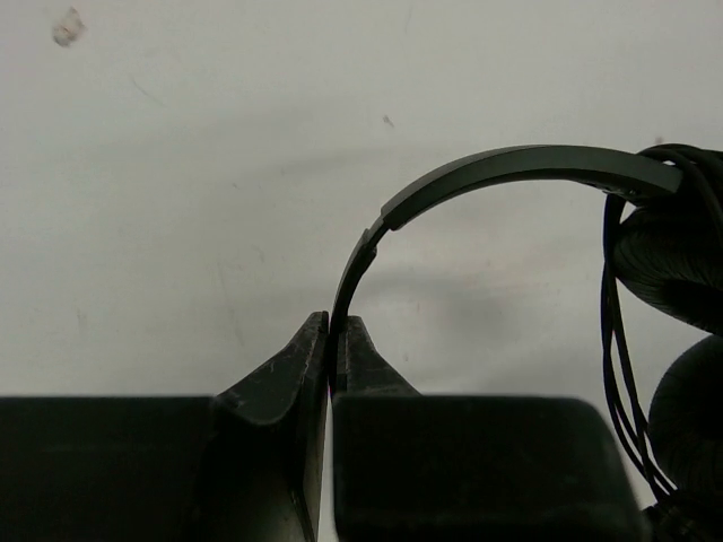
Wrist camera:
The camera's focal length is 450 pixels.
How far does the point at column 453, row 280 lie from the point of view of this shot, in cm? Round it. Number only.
32
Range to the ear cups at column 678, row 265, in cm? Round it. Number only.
13
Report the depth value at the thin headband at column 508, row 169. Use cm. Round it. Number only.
11
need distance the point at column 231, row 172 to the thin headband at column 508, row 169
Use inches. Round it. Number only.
10
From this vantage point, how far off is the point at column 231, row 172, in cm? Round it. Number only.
33
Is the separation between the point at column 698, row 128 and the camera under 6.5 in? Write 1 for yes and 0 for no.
0
